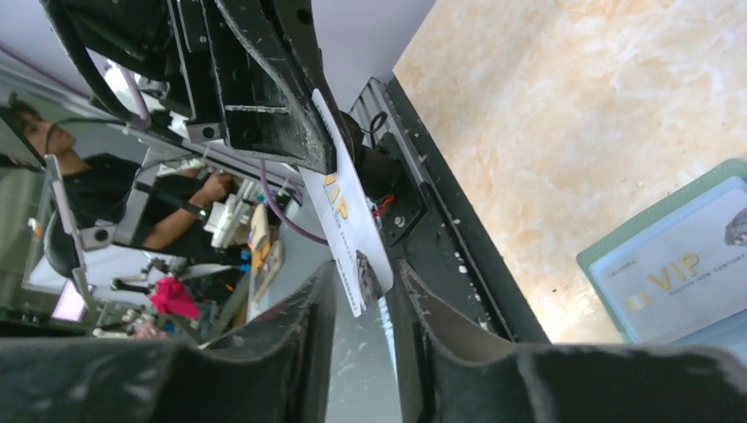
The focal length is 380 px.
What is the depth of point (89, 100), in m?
0.648
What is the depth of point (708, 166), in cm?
22.2
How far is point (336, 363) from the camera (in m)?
0.489
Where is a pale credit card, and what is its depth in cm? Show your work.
Location: (673, 286)
Opposite edges: (666, 229), (720, 319)
Size in the image = √((720 - 666)² + (319 - 229)²) = 105 px
Real size ≈ 5.4 cm
Depth = focal length · real size / size in the image = 380 · 5.4 / 105 = 19.5 cm
